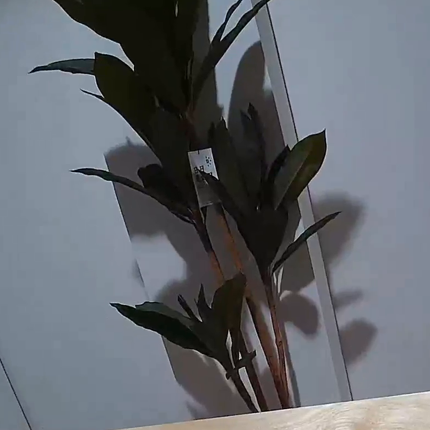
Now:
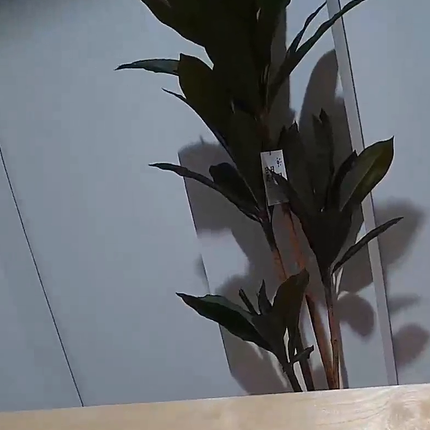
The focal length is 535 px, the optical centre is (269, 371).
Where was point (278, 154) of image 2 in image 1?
[207, 152]
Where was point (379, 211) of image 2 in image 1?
[316, 206]
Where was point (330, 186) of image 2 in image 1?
[263, 183]
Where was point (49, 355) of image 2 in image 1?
out of view
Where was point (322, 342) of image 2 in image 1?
[266, 344]
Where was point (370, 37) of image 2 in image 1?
[298, 27]
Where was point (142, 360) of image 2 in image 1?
[85, 372]
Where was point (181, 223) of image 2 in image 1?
[113, 229]
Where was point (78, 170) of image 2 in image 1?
[3, 179]
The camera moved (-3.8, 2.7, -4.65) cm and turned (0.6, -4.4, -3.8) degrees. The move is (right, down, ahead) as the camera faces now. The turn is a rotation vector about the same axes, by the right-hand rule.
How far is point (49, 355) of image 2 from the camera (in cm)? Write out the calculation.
Match in image 1: out of view, so can't triangulate
Estimated depth ≈ 210.0 cm
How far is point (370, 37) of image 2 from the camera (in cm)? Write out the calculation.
Match in image 1: (298, 27)
Lens distortion: too large to triangulate
Estimated depth ≈ 141.7 cm
